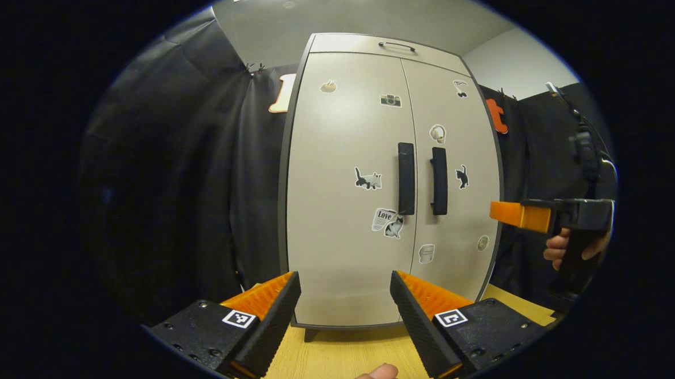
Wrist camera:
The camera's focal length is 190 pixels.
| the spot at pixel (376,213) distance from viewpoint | 329 mm |
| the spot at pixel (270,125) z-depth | 767 mm |
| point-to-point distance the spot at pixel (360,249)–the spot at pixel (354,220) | 66 mm |
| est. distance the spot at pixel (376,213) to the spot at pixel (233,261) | 760 mm |
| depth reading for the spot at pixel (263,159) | 764 mm |
